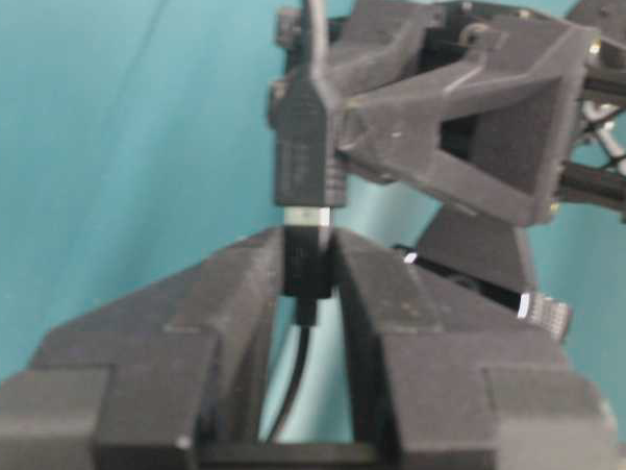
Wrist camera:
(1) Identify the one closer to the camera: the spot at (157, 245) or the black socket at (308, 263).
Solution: the black socket at (308, 263)
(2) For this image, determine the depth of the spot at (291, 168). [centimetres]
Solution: 13.8 cm
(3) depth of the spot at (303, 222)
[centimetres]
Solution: 15.8 cm
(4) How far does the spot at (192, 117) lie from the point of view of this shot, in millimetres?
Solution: 362 mm
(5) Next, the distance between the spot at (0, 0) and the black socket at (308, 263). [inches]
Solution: 7.0 in
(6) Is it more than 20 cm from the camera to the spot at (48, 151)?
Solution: yes
